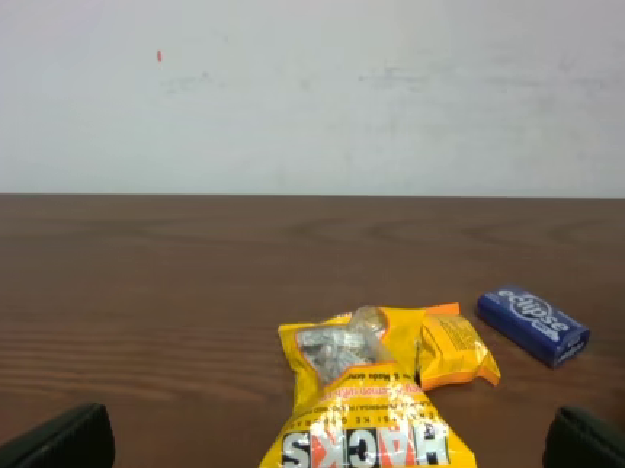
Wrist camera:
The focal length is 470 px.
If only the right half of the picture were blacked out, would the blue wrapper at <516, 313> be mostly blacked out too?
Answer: Yes
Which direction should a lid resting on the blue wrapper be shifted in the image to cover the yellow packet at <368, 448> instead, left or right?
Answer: Left
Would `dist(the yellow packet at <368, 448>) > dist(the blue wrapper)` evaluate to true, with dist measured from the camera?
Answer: No
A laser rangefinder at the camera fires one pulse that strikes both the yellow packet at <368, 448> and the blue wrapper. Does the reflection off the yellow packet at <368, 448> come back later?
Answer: No
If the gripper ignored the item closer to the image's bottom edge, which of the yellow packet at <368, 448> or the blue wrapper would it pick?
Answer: The blue wrapper
